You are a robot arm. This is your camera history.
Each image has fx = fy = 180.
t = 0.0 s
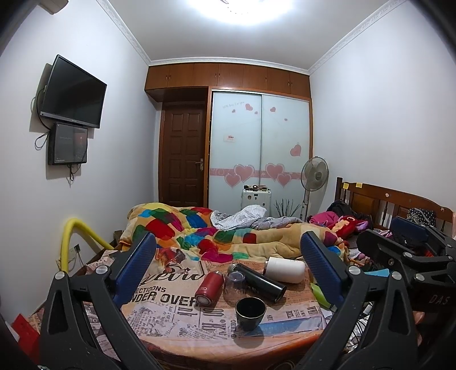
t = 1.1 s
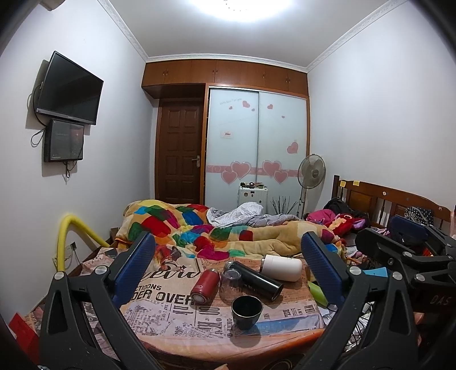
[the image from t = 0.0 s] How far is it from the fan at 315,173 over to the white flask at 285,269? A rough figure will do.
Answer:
168 centimetres.
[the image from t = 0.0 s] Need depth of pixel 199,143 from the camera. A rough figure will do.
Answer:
295 centimetres.
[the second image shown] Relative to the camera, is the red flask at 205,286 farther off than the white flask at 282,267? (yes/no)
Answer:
No.
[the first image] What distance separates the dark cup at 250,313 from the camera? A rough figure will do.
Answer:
36 centimetres.
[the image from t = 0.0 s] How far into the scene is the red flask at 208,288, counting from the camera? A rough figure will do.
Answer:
43 centimetres.
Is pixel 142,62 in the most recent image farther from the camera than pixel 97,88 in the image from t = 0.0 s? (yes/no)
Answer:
Yes.
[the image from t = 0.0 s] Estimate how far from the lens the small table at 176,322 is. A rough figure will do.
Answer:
35 centimetres.
